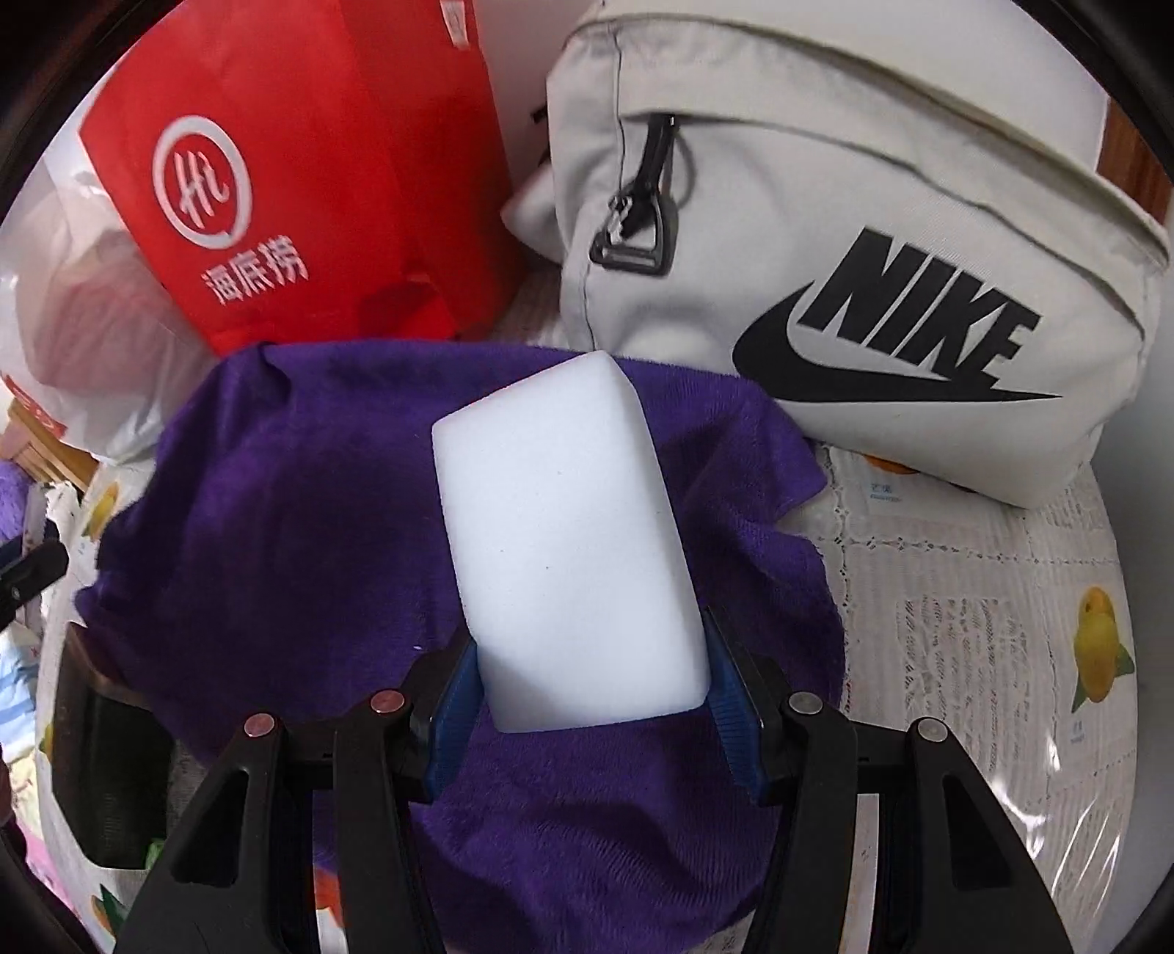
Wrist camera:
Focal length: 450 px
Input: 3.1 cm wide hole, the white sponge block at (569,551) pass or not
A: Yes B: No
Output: B
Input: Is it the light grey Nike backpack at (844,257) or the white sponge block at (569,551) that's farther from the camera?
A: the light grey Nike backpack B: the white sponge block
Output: A
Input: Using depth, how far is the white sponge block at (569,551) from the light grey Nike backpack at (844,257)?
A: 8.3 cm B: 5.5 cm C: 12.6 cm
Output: C
